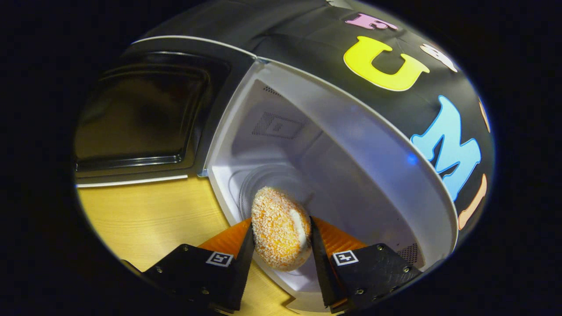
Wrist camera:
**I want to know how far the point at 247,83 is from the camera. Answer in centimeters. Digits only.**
14.7

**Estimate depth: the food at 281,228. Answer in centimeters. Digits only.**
10.9

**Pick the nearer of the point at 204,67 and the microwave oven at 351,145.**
microwave oven at 351,145

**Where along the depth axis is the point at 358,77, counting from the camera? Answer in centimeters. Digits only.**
39.6

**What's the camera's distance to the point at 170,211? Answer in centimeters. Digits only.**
16.2

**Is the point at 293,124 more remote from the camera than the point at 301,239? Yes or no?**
yes

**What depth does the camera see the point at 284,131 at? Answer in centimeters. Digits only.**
31.6

